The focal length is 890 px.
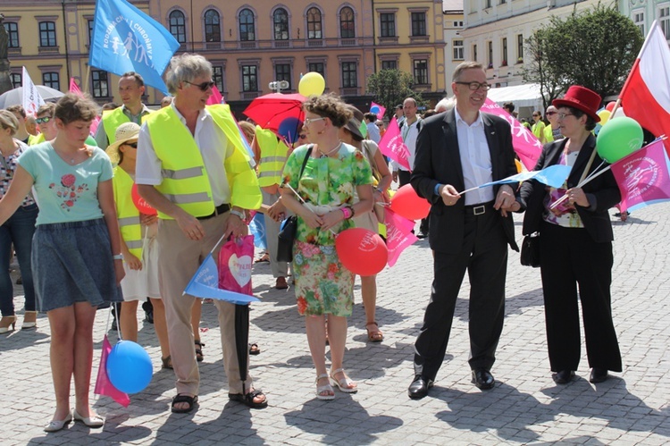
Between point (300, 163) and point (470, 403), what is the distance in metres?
1.84

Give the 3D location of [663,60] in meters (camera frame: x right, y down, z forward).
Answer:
(2.11, -1.04, 5.69)

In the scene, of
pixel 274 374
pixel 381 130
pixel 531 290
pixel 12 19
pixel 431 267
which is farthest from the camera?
pixel 12 19

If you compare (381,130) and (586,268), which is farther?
(381,130)

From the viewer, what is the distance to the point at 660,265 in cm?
1010

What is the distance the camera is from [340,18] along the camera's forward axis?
72.0 m

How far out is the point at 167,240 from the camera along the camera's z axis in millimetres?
5406

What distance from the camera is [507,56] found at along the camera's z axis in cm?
6178

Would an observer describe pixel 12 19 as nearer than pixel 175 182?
No

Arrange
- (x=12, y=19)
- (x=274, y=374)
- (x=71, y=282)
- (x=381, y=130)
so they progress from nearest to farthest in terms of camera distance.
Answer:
(x=71, y=282) → (x=274, y=374) → (x=381, y=130) → (x=12, y=19)

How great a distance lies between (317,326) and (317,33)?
6856 cm

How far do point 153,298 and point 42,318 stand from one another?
2686mm

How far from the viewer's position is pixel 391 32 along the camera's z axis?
72812 mm

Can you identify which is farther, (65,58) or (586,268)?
(65,58)

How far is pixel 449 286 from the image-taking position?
570 cm

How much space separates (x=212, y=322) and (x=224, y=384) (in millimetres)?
2132

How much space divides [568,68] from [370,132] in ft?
83.2

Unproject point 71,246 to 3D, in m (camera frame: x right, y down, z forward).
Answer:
(-1.52, 0.13, 5.11)

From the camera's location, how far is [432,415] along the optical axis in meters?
5.23

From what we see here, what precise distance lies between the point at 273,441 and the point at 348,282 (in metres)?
1.26

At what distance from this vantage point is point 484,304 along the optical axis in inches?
227

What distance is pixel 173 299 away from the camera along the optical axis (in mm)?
5402

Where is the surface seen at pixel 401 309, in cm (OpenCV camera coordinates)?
(64, 83, 845)
